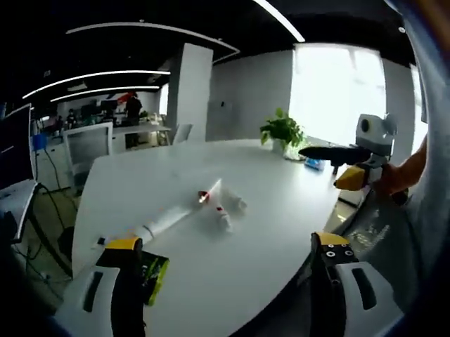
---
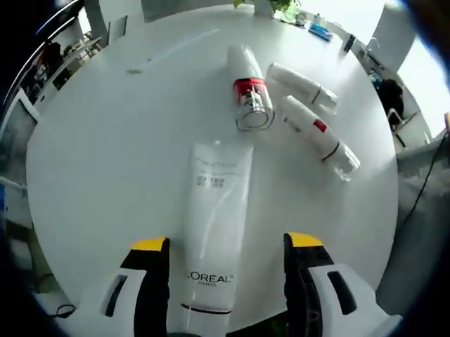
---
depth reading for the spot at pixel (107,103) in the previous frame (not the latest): 122 inches
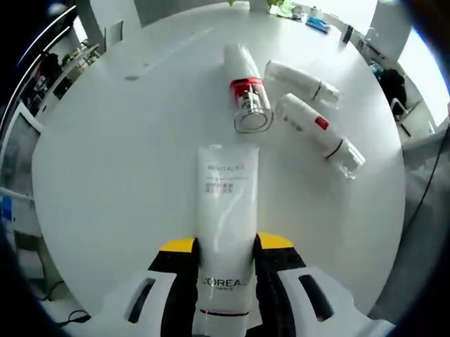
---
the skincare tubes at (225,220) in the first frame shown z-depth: 14 inches
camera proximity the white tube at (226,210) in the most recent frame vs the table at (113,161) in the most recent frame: the white tube
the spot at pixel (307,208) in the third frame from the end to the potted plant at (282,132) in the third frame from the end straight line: 31 inches
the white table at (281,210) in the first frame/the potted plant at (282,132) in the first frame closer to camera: the white table
